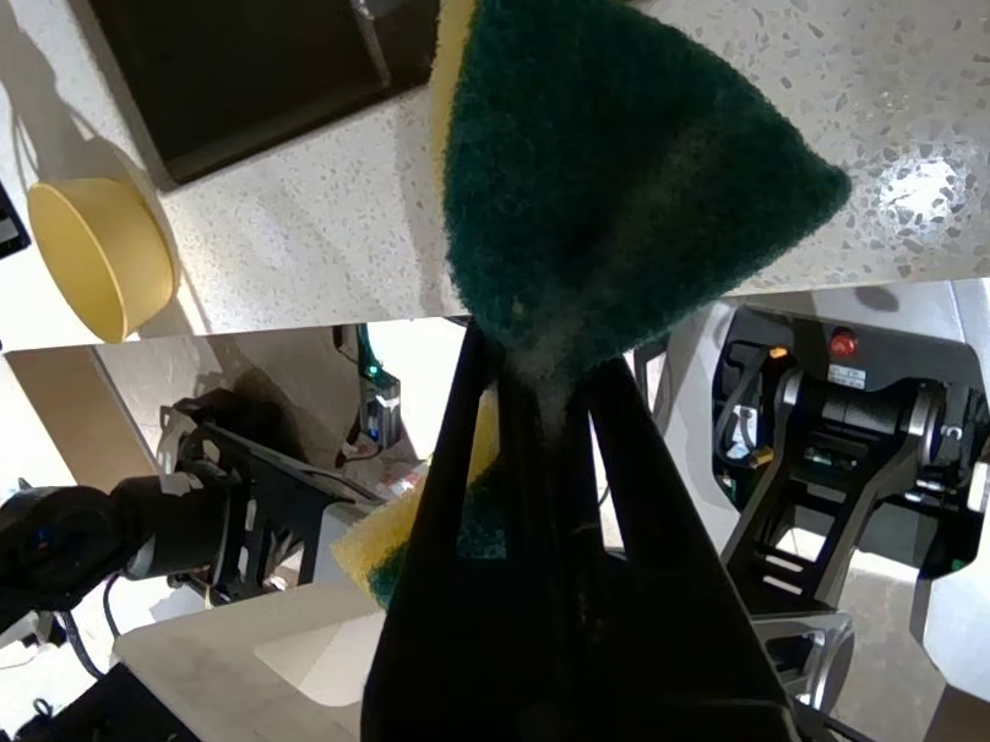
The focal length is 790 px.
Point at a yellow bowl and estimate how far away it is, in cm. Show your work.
Position in the image: (96, 229)
Edges: (64, 180), (145, 321)
Size in pixels = √((145 - 64)² + (321 - 180)²) = 163 px
Actual size ≈ 10.5 cm
Depth = focal length × actual size / size in pixels = 790 × 10.5 / 163 = 50.9 cm
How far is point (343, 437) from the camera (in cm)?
218.6
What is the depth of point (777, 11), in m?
0.218
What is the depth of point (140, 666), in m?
0.336
